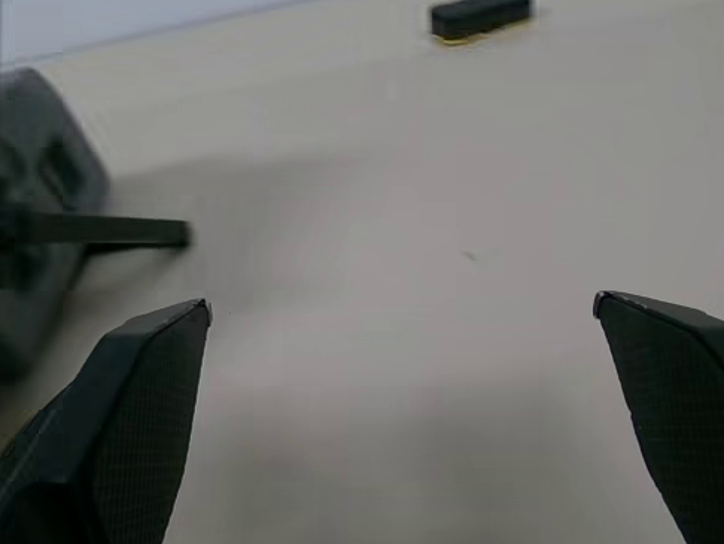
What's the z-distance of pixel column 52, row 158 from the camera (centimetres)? The camera is 25.1 cm from pixel column 52, row 158.
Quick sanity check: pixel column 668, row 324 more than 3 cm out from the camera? yes
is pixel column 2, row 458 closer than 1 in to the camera no
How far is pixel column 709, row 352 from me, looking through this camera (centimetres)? About 7.3 cm.
